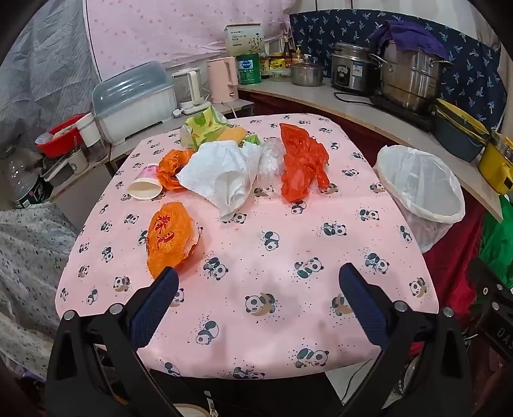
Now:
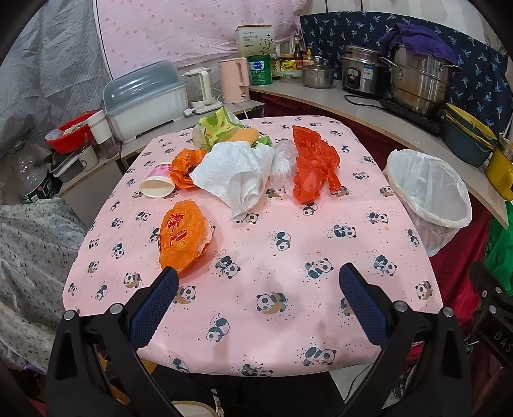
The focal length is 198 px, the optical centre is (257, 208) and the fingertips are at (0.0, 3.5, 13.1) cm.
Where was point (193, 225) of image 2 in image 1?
[180, 227]
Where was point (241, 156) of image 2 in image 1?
[228, 155]
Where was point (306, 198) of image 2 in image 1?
[294, 196]
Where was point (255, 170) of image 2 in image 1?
[241, 169]
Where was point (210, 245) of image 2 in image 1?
[197, 247]
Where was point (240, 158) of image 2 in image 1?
[227, 157]
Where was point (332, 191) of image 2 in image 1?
[321, 188]
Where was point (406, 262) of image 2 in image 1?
[399, 259]
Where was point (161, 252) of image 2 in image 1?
[149, 255]
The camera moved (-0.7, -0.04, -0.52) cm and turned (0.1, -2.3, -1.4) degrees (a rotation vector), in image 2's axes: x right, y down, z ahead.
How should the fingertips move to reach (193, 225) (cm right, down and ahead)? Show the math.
In image 1: (180, 227)
Lens distortion: small
Corrected for the turn = (180, 227) rotated by (-0.1, 2.3, 1.4) degrees = (189, 225)
Shift in x = 189 - 193 = -4 px, too small to triangulate
Depth: about 27.9 cm
Right of the camera: about -9.3 cm
Down from the camera: about 2.6 cm
Offset = (right, down, depth) - fingertips = (-9.3, 2.6, 27.9) - (0.0, 3.5, 13.1) = (-9.3, -0.9, 14.8) cm
Would the fingertips close on that exact spot? no
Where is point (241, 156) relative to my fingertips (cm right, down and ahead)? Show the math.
In image 1: (228, 155)
Lens distortion: small
Corrected for the turn = (228, 155) rotated by (-0.1, 2.3, 1.4) degrees = (237, 155)
Shift in x = 237 - 241 = -4 px, too small to triangulate
Depth: about 30.1 cm
Right of the camera: about -2.4 cm
Down from the camera: about -8.1 cm
Offset = (right, down, depth) - fingertips = (-2.4, -8.1, 30.1) - (0.0, 3.5, 13.1) = (-2.4, -11.6, 17.0) cm
Would the fingertips close on that exact spot? no
